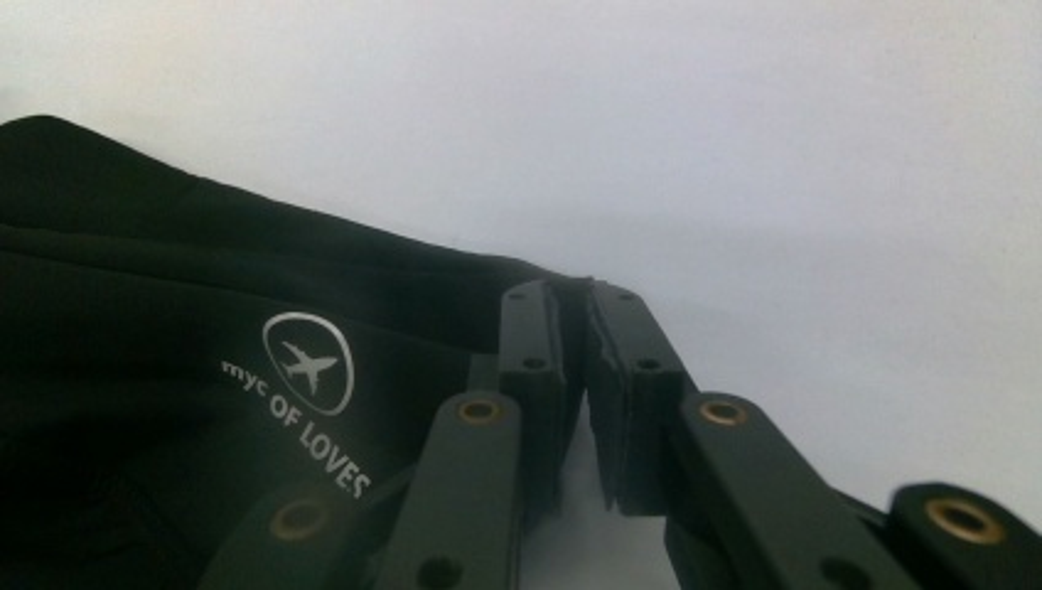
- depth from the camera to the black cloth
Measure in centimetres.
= 12.3
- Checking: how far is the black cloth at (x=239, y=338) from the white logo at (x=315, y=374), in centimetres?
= 2.4
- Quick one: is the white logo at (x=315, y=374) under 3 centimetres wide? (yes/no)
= Yes
